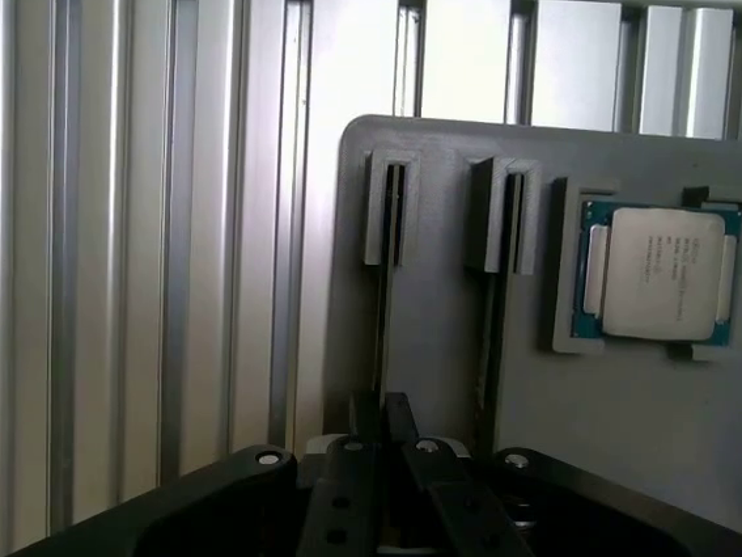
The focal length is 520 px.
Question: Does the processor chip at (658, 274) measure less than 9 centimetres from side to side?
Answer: Yes.

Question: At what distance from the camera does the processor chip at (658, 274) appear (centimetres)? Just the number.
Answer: 16.4

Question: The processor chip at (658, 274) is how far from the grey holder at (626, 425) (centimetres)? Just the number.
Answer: 5.6

